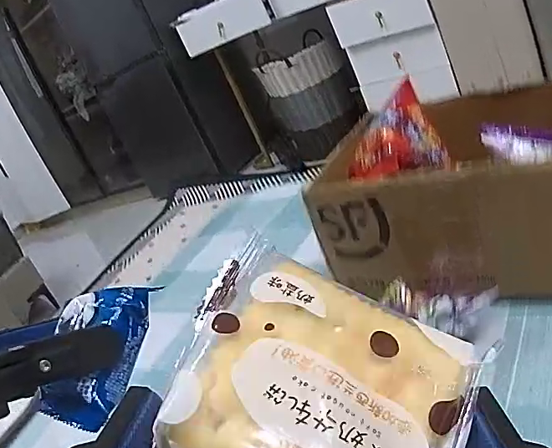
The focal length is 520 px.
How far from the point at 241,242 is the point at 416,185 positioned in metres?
0.343

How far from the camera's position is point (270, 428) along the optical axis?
11.3cm

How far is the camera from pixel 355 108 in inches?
87.83

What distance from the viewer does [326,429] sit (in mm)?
113

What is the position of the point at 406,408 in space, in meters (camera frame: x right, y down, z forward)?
(0.032, 0.045, 0.117)

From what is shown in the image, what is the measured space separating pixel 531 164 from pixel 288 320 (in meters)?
0.234

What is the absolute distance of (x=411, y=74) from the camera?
1902 mm

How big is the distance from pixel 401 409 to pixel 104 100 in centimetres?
283.4

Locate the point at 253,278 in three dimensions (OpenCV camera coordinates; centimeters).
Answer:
(-0.6, 1.5, 14.5)

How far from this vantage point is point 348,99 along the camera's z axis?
87.07 inches

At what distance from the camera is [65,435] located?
1.474 ft

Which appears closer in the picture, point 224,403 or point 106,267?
point 224,403

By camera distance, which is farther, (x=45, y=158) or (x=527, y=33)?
(x=45, y=158)

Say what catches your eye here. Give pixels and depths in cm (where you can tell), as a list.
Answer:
- blue pack [94,399]
- yellow nougat cake pack [310,426]: 11.3 cm

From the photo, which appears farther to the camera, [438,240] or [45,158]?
[45,158]

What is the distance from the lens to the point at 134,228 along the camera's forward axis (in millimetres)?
2650

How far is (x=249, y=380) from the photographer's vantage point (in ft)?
0.400

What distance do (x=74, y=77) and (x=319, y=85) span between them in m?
1.548
